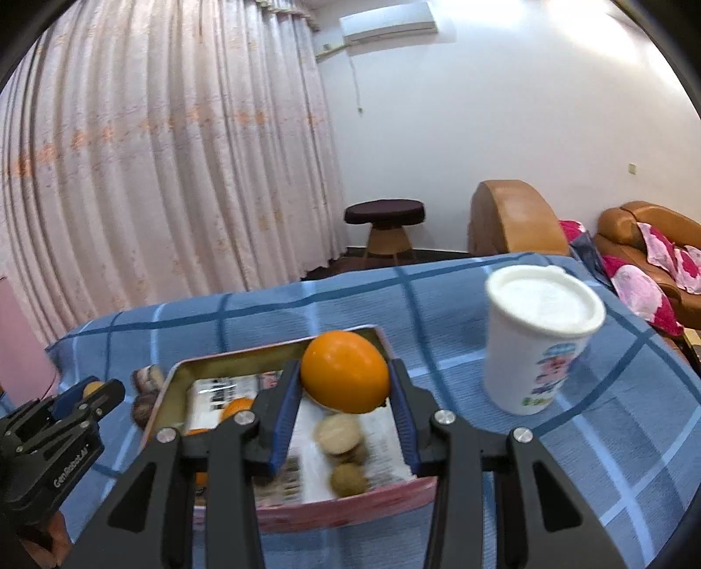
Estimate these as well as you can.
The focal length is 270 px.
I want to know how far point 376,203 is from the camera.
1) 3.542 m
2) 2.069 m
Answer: 2
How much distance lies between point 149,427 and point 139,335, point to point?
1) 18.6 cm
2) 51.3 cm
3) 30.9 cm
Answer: 1
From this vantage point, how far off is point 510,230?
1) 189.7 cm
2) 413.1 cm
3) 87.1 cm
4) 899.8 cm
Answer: 3
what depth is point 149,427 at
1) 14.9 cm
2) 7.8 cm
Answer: 1
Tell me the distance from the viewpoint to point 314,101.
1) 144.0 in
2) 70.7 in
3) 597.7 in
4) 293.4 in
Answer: 2
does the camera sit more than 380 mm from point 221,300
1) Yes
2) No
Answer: 2
